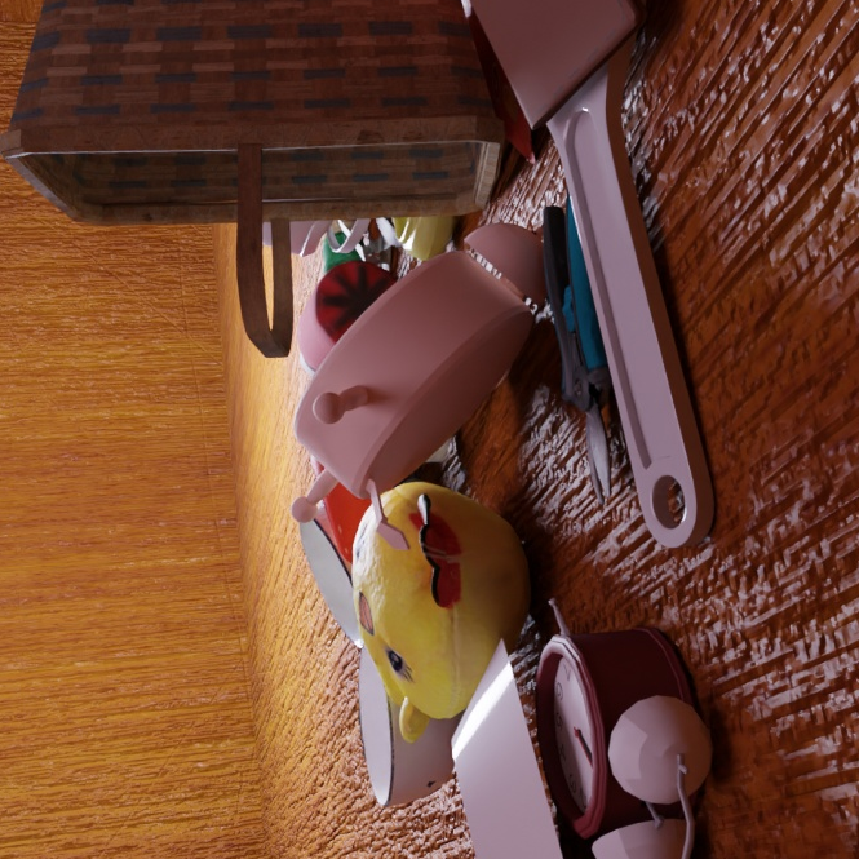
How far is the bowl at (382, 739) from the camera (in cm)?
82.6
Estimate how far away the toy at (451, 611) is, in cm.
69.2
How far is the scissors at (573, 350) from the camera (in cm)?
53.7
